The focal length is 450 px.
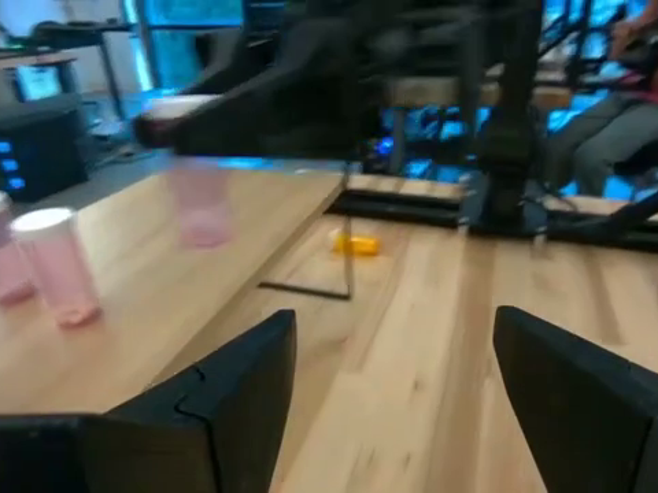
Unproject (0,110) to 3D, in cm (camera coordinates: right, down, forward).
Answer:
(-206.5, -86.0, 290.3)

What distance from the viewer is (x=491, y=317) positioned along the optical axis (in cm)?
47.3

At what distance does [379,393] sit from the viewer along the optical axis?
38.7cm

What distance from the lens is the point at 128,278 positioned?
29.1cm

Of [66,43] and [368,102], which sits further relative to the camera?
[66,43]

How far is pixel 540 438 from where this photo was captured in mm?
82

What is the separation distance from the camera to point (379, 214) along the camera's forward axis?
2.288 feet

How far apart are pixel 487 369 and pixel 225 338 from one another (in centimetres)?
26.1

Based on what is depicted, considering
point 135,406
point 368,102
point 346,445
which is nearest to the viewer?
point 135,406

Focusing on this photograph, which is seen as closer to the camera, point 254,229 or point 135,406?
point 135,406

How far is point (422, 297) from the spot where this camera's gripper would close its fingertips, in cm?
41.3

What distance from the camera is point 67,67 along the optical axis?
3.387 meters

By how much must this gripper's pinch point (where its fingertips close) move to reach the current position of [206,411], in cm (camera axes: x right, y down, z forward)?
(-3.3, 0.2, -4.8)

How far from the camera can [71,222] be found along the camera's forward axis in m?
0.232

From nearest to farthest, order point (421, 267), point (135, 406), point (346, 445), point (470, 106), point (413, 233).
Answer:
point (135, 406)
point (470, 106)
point (346, 445)
point (421, 267)
point (413, 233)

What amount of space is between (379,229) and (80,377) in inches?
19.75

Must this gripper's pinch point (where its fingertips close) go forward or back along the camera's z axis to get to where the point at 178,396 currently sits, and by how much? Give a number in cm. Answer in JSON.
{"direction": "back", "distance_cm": 4.4}

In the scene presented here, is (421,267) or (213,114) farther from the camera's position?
(421,267)

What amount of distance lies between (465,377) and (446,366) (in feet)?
0.068

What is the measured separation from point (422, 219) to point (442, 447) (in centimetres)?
39.6

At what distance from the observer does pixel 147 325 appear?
248mm

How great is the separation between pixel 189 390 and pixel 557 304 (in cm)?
50.7

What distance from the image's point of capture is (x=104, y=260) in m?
0.313

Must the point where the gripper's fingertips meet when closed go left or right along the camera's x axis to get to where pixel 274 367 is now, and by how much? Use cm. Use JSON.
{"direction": "left", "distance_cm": 2.7}

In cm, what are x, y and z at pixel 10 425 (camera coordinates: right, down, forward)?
(-2.6, 1.4, 3.7)

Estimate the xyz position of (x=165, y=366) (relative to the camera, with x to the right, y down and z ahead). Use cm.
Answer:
(-7.9, 5.8, 21.9)

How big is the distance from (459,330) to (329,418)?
171 millimetres
